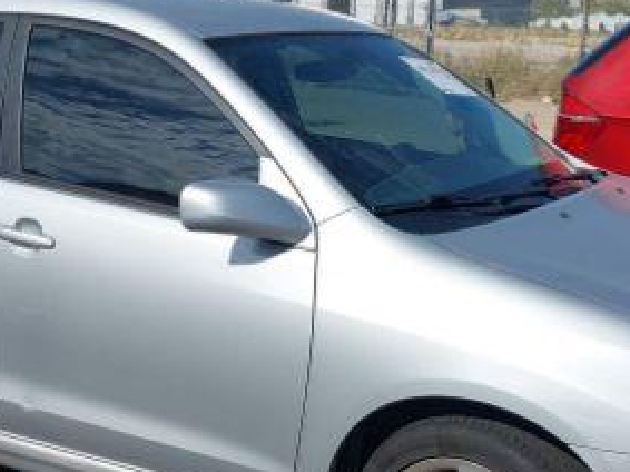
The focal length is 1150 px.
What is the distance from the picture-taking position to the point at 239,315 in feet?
10.1

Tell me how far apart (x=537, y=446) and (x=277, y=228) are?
865 mm

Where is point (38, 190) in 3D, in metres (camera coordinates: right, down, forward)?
(-0.82, -0.13, 3.47)

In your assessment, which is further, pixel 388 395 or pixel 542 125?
pixel 542 125

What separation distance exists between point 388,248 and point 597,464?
757mm

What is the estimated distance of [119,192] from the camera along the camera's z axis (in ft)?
11.0

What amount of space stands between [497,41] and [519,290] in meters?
20.7

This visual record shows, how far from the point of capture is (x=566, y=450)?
8.85 ft

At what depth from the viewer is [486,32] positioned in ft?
80.8

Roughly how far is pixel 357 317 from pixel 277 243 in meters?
0.31

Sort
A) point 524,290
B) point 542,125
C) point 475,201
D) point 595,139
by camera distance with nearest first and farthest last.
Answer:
1. point 524,290
2. point 475,201
3. point 595,139
4. point 542,125

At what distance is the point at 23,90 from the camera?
3.63m

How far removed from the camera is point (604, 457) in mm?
2613

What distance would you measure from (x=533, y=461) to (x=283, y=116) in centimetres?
123

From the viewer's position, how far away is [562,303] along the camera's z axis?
275 centimetres

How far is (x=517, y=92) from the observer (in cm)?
1744

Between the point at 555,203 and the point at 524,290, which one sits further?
the point at 555,203

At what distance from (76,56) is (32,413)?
43.4 inches

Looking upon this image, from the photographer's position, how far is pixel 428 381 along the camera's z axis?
9.13 feet

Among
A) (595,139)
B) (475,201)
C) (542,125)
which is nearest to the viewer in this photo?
(475,201)

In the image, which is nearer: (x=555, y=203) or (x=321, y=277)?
(x=321, y=277)

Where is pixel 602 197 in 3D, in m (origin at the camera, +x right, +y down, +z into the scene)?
(0.94, -0.13, 3.74)

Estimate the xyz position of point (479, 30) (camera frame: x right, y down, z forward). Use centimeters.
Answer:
(353, -438, 2478)
